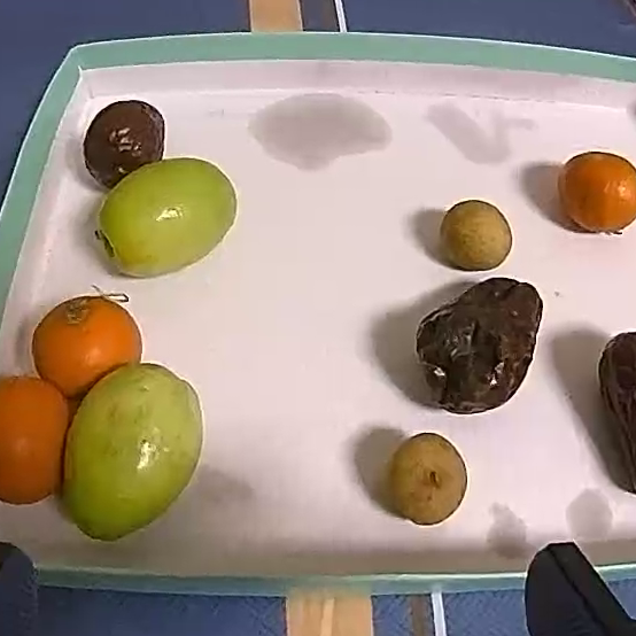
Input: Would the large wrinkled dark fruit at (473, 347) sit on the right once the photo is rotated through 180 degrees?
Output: no
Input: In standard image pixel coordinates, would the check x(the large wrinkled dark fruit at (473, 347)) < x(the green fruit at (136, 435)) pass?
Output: no
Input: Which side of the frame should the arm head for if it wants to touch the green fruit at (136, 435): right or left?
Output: left
